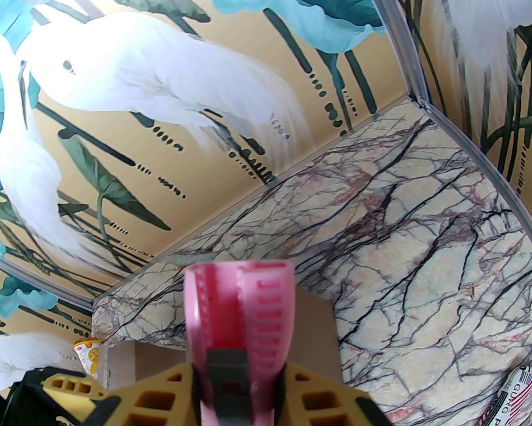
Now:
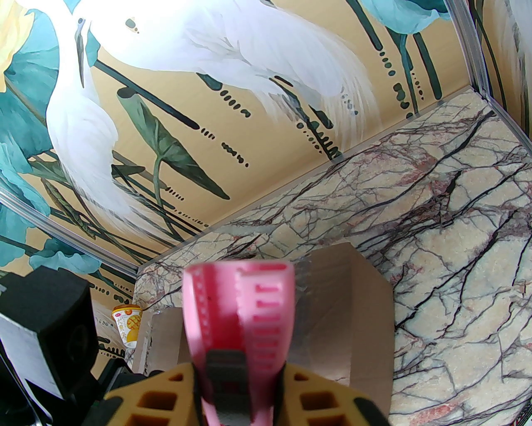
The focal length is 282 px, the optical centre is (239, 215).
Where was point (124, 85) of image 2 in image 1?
[63, 126]
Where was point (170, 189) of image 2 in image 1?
[114, 225]
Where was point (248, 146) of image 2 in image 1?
[184, 178]
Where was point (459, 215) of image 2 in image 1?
[395, 228]
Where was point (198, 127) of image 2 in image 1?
[134, 164]
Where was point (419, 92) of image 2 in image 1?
[353, 109]
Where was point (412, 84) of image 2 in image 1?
[344, 102]
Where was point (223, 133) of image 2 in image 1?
[159, 167]
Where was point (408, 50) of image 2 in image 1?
[339, 69]
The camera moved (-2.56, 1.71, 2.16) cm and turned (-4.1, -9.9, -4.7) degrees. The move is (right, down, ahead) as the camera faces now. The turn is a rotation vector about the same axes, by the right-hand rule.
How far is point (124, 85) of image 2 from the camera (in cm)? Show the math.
Same point in image 1: (63, 126)
Lens distortion: too large to triangulate
Depth ≈ 44.3 cm
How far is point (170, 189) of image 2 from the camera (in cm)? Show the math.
Same point in image 1: (114, 225)
Lens distortion: too large to triangulate
Depth ≈ 65.9 cm
